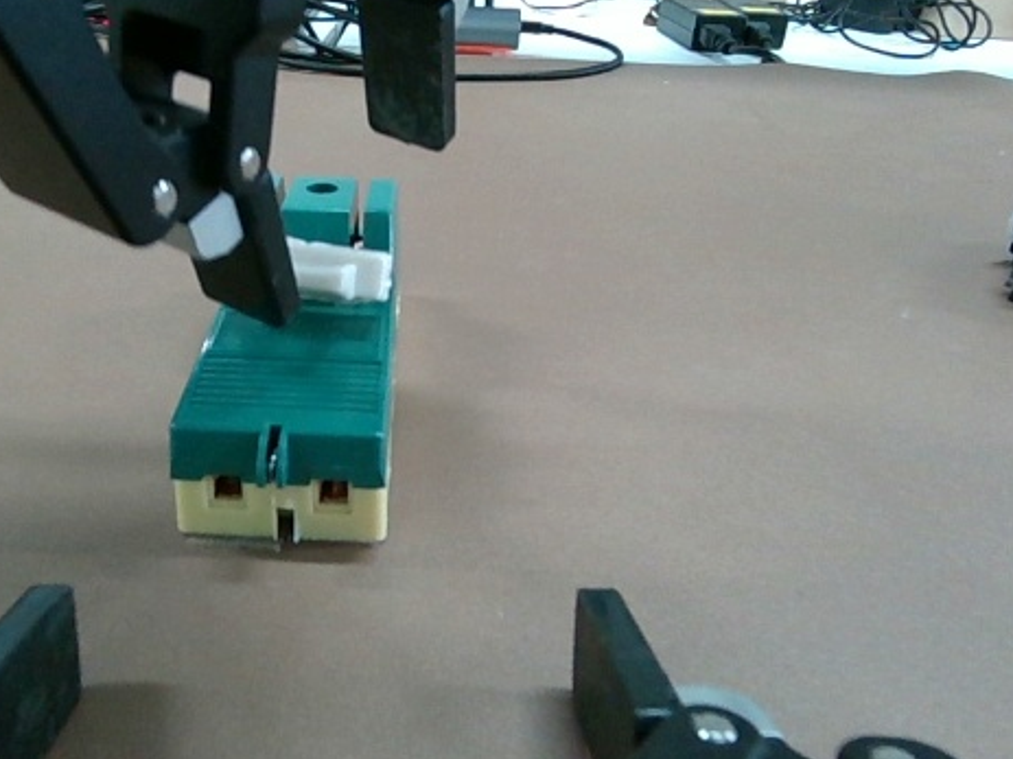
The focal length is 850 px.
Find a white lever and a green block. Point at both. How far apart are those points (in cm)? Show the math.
White lever: at (340, 270), depth ~ 19.1 cm
Green block: at (292, 383), depth ~ 17.9 cm
Difference in the image plane ~ 2.6 cm
Depth difference = 19.1 - 17.9 = 1.2 cm
Straight-line distance = sqrt(difference in the image plane**2 + depth difference**2) = sqrt(2.6**2 + 1.2**2) = 2.9 cm
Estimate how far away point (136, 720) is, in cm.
14.1
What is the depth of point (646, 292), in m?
0.289
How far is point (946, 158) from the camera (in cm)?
43.5
